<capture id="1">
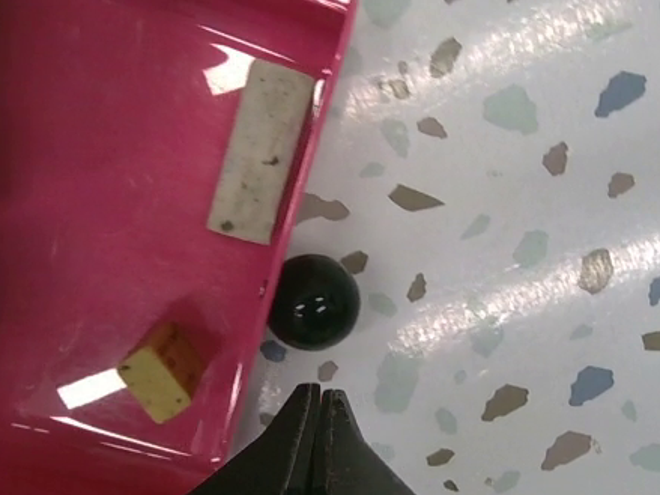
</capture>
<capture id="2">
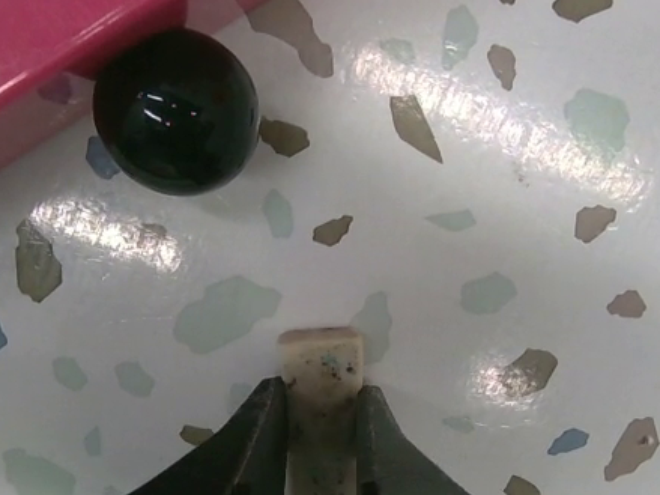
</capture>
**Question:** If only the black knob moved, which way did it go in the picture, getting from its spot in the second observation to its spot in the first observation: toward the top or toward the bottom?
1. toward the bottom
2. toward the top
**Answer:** 1

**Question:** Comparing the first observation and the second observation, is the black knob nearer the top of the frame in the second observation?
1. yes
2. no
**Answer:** 1

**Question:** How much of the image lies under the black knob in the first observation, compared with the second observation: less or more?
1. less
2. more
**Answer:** 1

